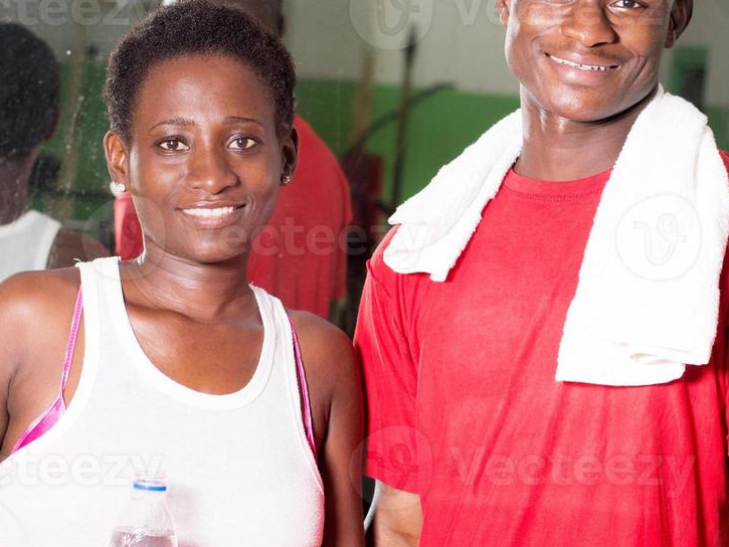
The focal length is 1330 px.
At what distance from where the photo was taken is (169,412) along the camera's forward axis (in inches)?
65.3

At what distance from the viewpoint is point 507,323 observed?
69.3 inches

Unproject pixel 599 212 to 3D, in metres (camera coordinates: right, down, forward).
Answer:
(0.31, -0.08, 1.72)

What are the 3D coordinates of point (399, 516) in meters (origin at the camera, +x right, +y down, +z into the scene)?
(0.05, 0.36, 1.96)

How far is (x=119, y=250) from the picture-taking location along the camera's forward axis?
9.44ft

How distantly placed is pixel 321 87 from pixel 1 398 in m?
1.43

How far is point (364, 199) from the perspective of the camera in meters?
2.93

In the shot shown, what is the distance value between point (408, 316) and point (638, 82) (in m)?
0.46

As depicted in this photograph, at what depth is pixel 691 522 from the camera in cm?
169

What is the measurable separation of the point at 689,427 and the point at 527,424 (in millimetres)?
210

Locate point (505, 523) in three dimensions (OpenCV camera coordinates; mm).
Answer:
(183, 325, 1715)

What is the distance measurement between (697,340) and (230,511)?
0.62 metres

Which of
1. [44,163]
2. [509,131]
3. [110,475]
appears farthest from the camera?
[44,163]

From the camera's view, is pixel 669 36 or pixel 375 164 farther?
pixel 375 164

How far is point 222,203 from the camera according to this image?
68.3 inches

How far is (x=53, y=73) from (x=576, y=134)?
144cm

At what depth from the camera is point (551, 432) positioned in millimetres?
1712

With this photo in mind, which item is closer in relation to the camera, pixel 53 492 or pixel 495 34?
pixel 53 492

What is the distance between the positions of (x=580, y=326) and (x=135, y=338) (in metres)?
0.56

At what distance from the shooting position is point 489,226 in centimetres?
184

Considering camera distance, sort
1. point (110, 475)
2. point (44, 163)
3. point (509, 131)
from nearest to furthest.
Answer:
point (110, 475) < point (509, 131) < point (44, 163)

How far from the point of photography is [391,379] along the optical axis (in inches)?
75.6
